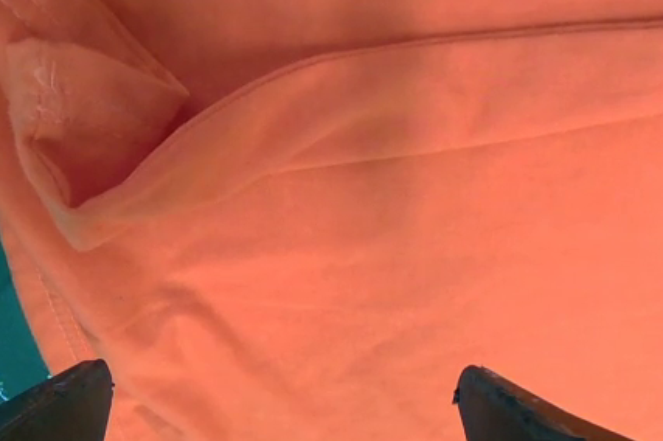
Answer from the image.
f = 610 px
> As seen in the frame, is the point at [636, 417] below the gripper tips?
yes
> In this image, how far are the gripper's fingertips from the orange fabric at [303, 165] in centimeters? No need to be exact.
7 cm
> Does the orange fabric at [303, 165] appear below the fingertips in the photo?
no
